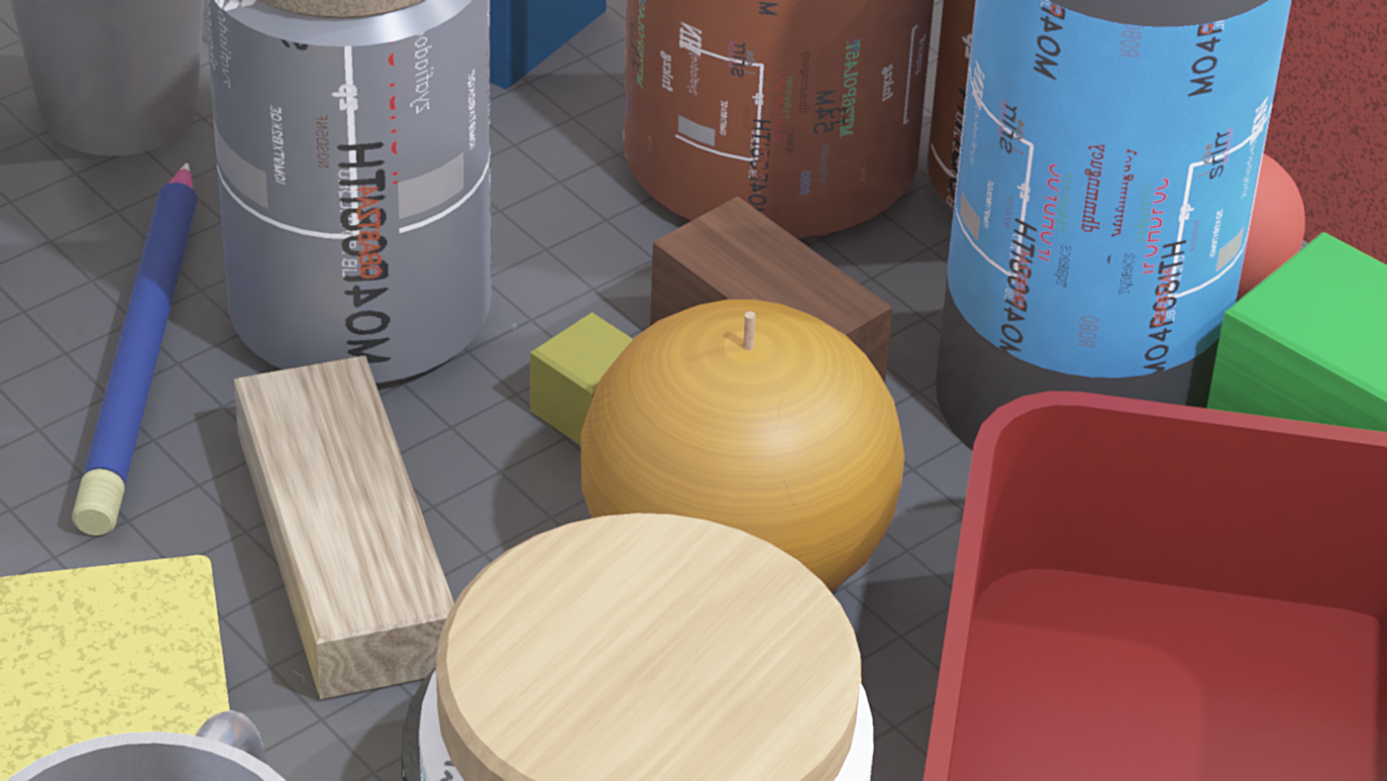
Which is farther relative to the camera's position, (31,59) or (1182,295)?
(31,59)

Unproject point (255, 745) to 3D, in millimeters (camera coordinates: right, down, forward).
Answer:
(-92, 74, 709)

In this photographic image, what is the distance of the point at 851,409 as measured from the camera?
81.7cm

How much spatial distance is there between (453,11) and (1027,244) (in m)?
0.15

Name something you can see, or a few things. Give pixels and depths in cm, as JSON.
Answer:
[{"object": "block", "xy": [343, 524], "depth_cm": 84.4}]

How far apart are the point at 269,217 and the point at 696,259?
0.378 feet

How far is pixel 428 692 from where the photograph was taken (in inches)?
25.77

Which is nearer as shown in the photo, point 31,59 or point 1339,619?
point 1339,619

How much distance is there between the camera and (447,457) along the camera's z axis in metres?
0.90

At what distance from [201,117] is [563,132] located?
0.351 feet

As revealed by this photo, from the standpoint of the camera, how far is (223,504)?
2.884 ft

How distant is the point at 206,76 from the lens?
1.02m

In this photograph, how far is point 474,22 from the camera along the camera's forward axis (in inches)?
33.63

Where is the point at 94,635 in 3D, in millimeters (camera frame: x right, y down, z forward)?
(-140, 57, 793)

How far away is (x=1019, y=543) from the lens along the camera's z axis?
0.86 meters

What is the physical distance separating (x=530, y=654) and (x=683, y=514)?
0.578 ft

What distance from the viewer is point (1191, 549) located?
855 mm

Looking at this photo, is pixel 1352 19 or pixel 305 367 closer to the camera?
pixel 305 367
